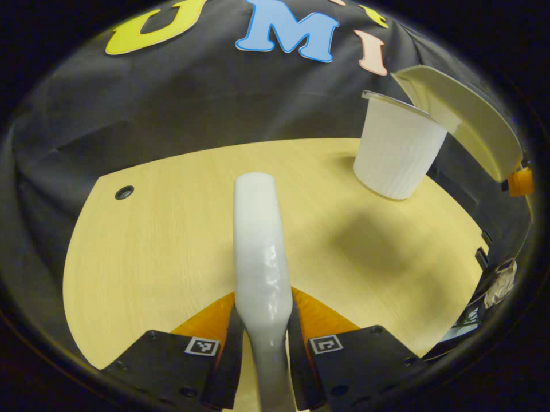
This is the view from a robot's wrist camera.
The camera sees the bench seen at <153, 257> at a depth of seventeen centimetres.
In this image, the depth of the broom seen at <258, 240> is roughly twelve centimetres.
In terms of distance to the camera, between the point at <264, 191> and the point at <171, 265> the larger belongs to the point at <171, 265>.
The point at <297, 150> lies at roughly forty-two centimetres from the camera.
The point at <132, 278> lies at roughly fourteen centimetres from the camera.
The distance from the broom seen at <258, 240> to the point at <264, 191> is five centimetres.
Of the pair the point at <173, 298> and the point at <406, 250>, the one farther out is the point at <406, 250>.
